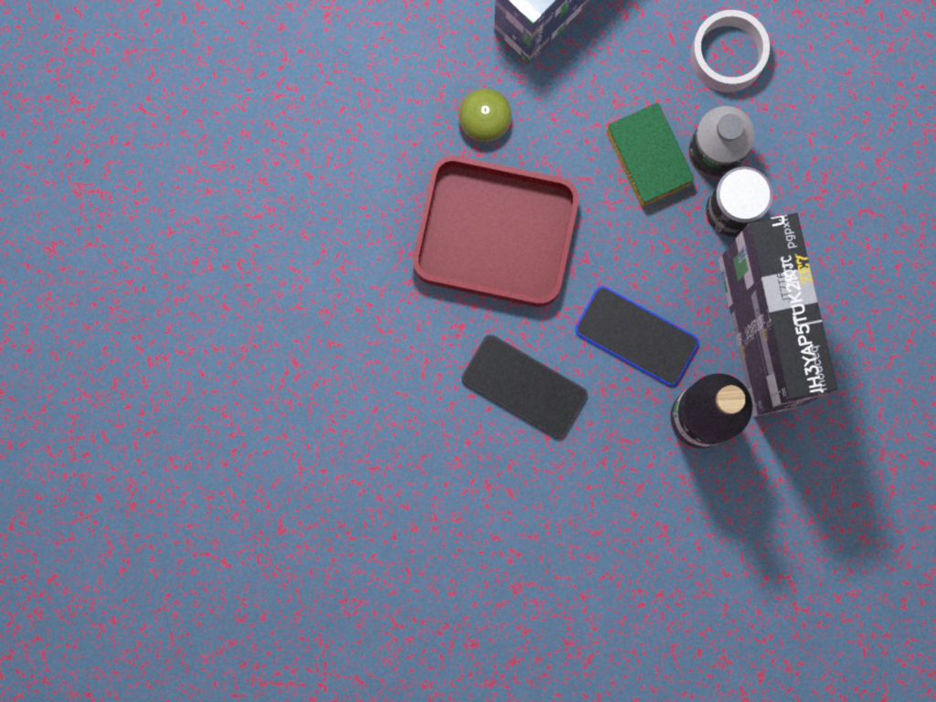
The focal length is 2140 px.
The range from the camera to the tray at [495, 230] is 2.62m.
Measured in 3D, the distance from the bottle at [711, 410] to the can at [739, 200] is 0.28m.
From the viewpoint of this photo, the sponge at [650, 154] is 2.59m away.
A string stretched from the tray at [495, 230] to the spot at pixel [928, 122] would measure 0.55m.
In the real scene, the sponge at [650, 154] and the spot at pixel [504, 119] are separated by 0.18m, point to point.
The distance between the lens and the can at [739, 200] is 2.50m.
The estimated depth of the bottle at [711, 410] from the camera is 2.36m.
